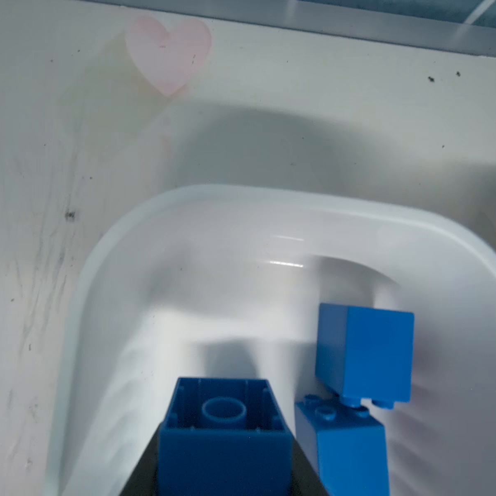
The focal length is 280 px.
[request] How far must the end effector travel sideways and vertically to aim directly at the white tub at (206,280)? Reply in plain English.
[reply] Slide 0.3 inches left and 0.4 inches up.
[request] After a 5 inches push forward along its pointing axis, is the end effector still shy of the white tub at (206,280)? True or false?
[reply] false
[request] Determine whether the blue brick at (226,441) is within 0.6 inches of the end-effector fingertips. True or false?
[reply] false
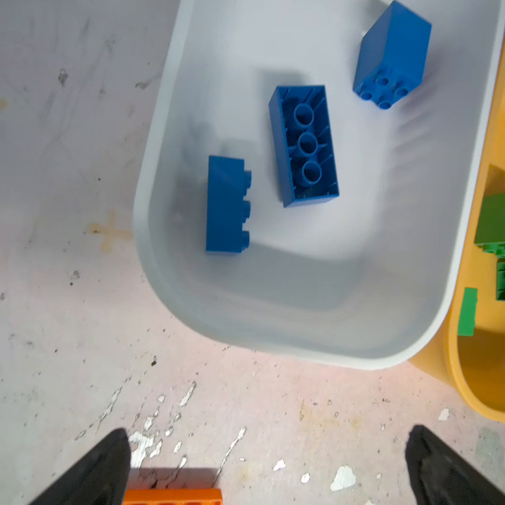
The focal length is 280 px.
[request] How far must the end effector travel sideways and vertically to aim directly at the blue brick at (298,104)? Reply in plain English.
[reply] Slide 0.8 inches right and 3.8 inches up.
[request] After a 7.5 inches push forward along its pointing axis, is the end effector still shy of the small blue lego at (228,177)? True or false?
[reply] false
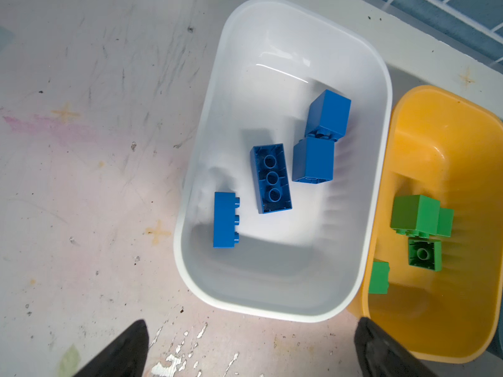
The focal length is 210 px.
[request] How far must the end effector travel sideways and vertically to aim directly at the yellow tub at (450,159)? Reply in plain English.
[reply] Slide 10.3 inches right and 0.4 inches up.
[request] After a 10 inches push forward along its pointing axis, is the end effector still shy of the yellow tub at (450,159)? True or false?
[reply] false
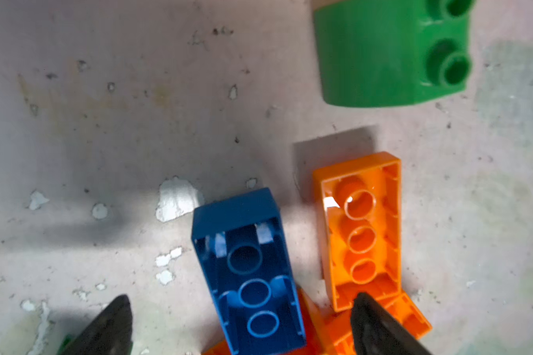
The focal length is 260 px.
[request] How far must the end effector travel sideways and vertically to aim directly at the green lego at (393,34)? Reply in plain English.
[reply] Slide 1.6 inches right and 3.2 inches up.
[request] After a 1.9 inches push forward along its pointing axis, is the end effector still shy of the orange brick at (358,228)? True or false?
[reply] false
